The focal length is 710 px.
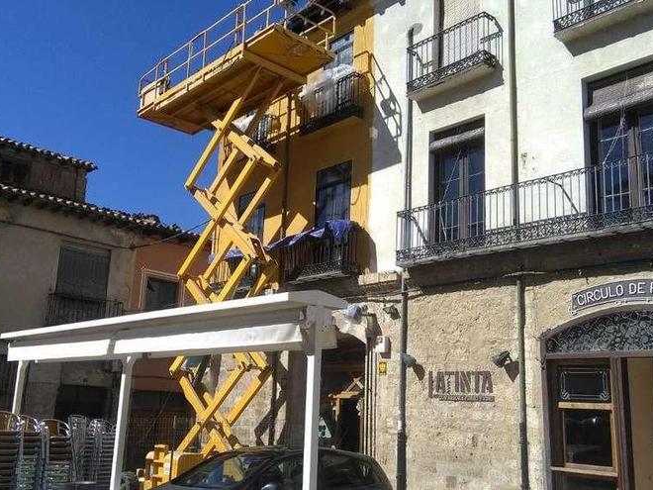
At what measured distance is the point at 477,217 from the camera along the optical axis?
40.8ft

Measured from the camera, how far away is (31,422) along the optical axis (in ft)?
39.0

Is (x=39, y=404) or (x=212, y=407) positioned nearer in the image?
(x=212, y=407)

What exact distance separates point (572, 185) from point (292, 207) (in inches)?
270

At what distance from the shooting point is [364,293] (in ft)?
45.4

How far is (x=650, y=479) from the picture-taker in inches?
409

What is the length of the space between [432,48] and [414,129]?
165 centimetres

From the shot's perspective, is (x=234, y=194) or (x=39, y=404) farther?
(x=39, y=404)

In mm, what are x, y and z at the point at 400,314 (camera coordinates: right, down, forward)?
(1343, 1264, 13055)

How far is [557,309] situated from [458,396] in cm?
219

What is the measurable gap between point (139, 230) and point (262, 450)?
13832 millimetres

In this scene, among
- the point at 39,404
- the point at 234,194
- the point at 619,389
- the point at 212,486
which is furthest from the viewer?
the point at 39,404

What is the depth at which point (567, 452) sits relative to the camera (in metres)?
10.4

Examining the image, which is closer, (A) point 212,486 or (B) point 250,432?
(A) point 212,486

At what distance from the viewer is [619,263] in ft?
33.4

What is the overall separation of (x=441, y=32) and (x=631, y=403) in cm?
761

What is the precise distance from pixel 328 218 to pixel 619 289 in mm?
6756

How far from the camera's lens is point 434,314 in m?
12.4

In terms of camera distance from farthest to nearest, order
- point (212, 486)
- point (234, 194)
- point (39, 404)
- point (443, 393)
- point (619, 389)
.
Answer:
point (39, 404) → point (234, 194) → point (443, 393) → point (619, 389) → point (212, 486)

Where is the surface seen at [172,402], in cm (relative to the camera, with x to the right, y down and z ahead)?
(-470, 481, 2161)

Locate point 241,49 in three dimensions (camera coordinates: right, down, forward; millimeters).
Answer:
(-1688, -3885, 14145)

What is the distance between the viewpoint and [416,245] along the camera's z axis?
514 inches

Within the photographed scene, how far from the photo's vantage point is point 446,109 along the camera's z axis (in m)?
13.3
